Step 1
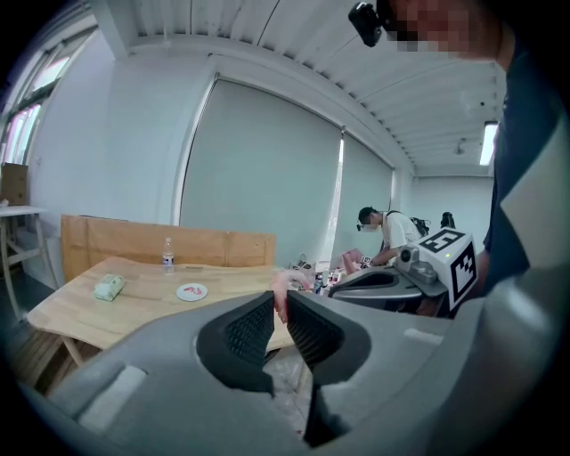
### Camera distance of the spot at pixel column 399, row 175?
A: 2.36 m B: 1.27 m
A

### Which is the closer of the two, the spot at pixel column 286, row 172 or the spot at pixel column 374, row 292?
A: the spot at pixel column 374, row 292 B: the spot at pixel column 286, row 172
A

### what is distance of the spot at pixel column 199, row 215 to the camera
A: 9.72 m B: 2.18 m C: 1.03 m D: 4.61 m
C

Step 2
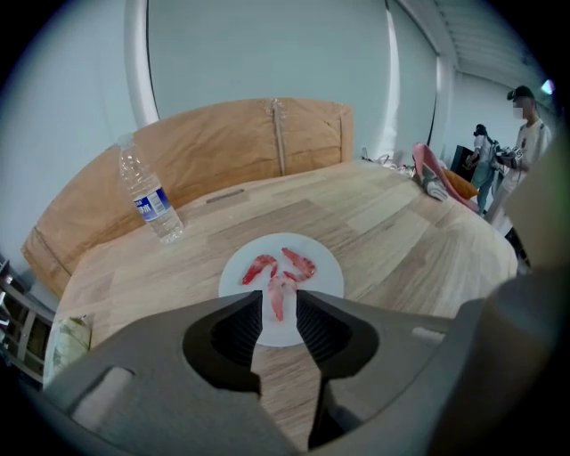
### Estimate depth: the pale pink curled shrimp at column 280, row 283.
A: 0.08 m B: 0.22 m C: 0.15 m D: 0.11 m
C

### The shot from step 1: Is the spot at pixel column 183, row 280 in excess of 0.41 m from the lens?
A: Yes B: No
A

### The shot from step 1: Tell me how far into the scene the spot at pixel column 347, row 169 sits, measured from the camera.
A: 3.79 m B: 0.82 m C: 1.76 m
C

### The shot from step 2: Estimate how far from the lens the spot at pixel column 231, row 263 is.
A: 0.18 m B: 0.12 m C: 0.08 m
A

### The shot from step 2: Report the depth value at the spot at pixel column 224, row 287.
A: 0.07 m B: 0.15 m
B

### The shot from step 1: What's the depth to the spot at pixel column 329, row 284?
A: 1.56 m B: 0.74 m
A

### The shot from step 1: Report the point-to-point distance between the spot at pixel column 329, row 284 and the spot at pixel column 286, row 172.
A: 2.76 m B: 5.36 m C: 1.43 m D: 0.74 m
C

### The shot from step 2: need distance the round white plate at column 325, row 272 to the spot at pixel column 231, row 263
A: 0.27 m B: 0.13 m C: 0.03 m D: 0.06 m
B

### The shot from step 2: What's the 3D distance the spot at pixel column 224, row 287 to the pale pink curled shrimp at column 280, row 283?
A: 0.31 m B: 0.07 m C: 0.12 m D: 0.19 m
B

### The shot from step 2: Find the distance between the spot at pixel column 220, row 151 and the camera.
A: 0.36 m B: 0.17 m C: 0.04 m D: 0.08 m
A

